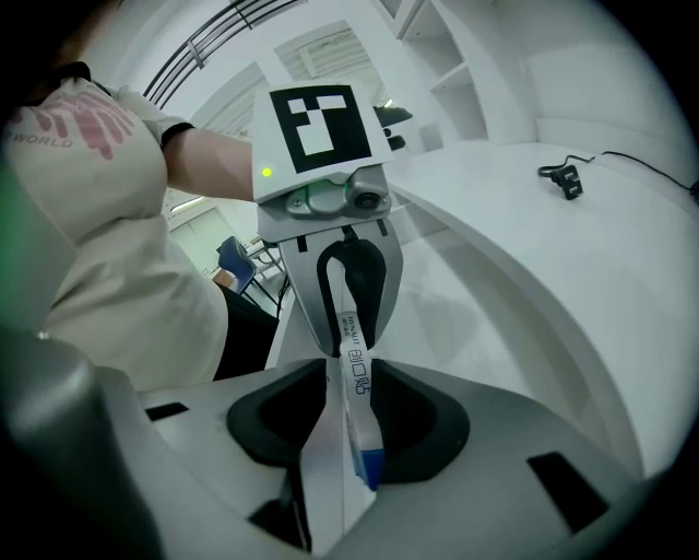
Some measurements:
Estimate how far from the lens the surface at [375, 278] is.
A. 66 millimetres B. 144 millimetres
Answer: B
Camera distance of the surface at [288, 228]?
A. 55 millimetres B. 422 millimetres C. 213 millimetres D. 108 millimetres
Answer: D
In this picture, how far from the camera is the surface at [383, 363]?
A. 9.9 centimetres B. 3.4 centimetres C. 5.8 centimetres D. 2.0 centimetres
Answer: A
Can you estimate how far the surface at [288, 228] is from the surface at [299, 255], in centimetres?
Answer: 2.1 centimetres
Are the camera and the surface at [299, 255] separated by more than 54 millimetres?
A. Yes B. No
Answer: A
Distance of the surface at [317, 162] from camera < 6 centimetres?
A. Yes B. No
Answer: B
